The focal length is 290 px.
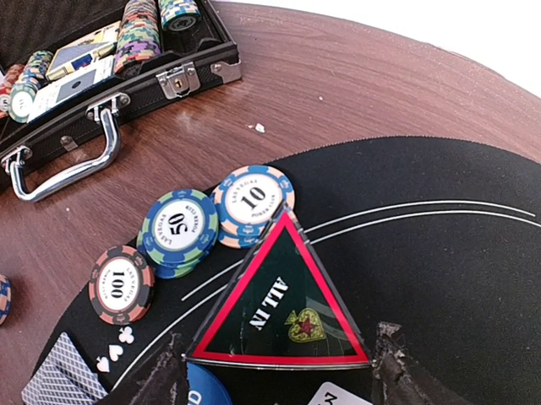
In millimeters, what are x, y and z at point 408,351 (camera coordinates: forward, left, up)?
(102, -57, -65)

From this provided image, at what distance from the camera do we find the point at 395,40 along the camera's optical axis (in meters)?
0.220

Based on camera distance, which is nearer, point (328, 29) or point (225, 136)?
point (225, 136)

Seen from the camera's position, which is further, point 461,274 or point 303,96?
point 303,96

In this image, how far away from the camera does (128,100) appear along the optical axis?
17.5 cm

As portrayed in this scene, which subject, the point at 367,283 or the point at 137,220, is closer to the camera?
the point at 367,283

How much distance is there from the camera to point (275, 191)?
140 mm

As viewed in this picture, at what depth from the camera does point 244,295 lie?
0.106 metres

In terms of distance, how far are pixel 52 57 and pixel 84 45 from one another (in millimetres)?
59

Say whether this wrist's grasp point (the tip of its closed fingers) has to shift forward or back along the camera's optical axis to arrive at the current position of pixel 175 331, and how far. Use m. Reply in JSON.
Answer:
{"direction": "forward", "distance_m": 0.024}

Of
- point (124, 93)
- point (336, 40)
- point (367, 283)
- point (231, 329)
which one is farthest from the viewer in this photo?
point (336, 40)

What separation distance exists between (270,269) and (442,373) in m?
0.090

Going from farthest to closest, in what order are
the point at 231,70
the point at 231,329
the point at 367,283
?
the point at 231,70 → the point at 367,283 → the point at 231,329

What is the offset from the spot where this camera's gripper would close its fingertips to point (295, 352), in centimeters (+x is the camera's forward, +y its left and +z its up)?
(0.1, -0.6, 0.0)

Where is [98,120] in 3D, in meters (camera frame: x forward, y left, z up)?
(0.167, 0.121, 0.055)

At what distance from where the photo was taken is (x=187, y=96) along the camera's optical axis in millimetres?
201

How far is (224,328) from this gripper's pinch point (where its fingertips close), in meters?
0.022

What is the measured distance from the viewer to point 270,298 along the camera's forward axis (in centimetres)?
10.6

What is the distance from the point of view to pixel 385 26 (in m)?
0.239

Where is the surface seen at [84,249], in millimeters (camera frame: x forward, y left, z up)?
(144, 114, -30)

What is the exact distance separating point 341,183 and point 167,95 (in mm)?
135

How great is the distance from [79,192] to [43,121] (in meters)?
0.067

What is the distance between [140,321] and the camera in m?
0.119

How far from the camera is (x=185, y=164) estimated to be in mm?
167

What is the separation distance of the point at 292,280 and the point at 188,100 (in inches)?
6.09

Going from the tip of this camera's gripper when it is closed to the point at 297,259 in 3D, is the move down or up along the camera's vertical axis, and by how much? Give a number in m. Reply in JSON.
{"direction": "up", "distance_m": 0.030}

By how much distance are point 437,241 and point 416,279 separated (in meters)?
0.023
